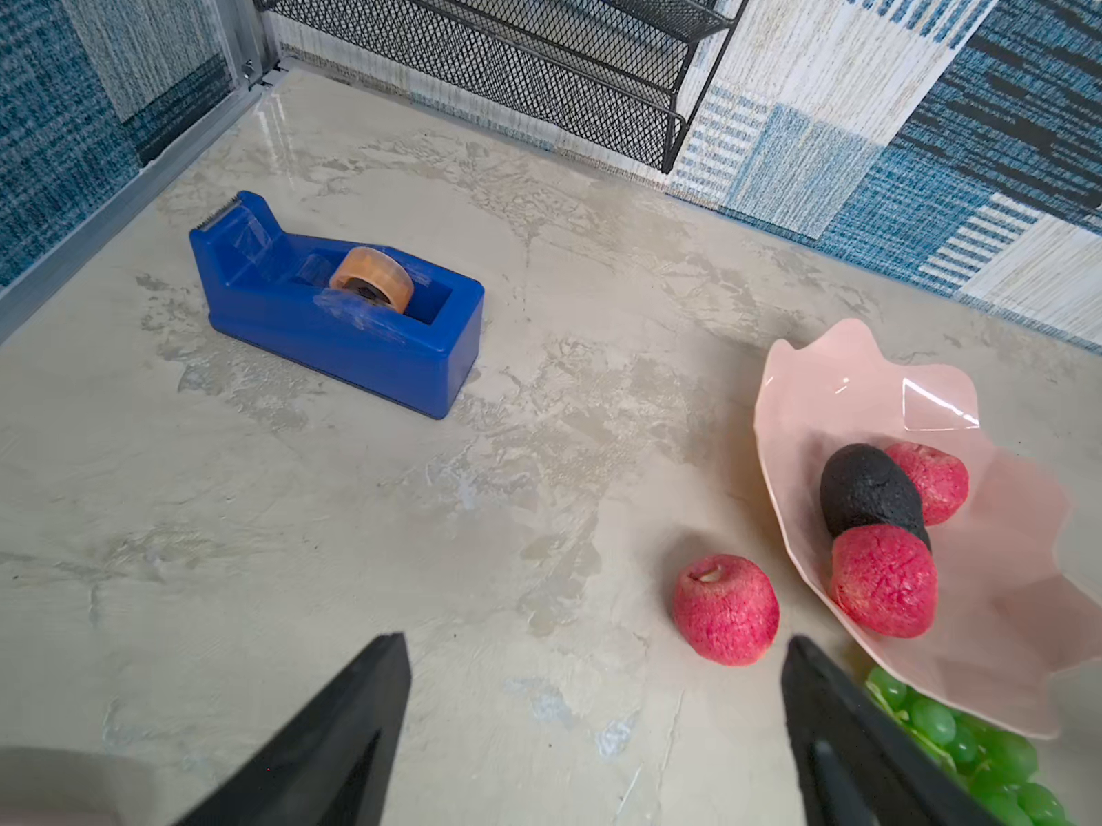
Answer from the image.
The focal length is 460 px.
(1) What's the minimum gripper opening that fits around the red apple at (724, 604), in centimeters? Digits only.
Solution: 5.5
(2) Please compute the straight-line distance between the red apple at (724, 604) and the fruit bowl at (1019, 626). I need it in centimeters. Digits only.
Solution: 21.5
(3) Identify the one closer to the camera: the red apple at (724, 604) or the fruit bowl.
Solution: red apple
